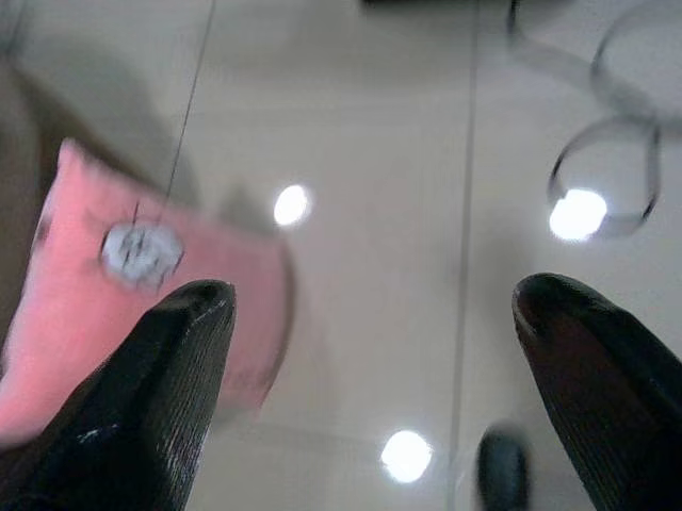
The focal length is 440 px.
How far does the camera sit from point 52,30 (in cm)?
108.5

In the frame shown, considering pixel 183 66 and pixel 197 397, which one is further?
pixel 183 66

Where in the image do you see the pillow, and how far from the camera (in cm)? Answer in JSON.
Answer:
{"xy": [118, 309], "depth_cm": 43.2}

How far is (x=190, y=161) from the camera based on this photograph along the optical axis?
34.19 inches

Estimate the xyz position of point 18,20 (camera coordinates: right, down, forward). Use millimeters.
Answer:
(-835, -603, 1127)

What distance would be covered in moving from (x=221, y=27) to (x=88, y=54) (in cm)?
35.1

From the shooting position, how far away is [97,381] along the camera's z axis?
0.063 metres

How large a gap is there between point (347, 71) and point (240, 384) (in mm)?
608

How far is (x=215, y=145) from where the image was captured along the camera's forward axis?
862 millimetres

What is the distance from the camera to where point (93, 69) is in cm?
100.3

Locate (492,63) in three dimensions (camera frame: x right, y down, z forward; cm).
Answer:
(28.2, -36.2, 82.0)

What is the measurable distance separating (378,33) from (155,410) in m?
0.921

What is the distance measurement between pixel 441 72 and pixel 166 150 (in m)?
0.567

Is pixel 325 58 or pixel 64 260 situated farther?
pixel 325 58

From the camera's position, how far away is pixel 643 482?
0.208ft

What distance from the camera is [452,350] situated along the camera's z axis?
2.197ft

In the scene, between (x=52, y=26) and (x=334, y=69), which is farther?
(x=52, y=26)

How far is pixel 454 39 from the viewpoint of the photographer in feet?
2.748
